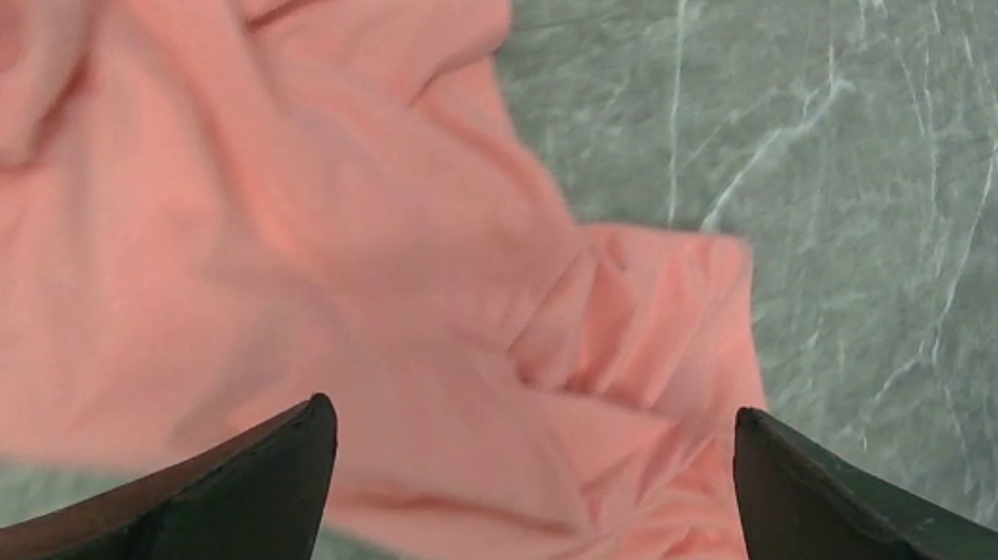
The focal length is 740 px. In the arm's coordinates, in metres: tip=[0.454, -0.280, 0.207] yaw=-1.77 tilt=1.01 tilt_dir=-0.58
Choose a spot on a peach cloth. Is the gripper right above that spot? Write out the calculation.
Peach cloth: pixel (252, 186)
Spot straight below the gripper: (337, 385)
Gap right in the image: about -0.032 m
Gap up in the image: about 0.079 m
Image right, in the arm's axes = (cos(yaw), sin(yaw)) = (cos(-1.77), sin(-1.77)) = (-0.198, -0.980)
Image up, in the arm's axes = (-sin(yaw), cos(yaw)) = (0.980, -0.198)
Move = gap right * image right + gap up * image up = -0.032 * (-0.198, -0.980) + 0.079 * (0.980, -0.198) = (0.084, 0.016) m
Target = tip + move = (0.454, -0.280) + (0.084, 0.016) = (0.538, -0.264) m
Distance to move = sqrt(0.084^2 + 0.016^2) = 0.086 m
Lined up (within 0.02 m)? 0.086 >= 0.02, so no
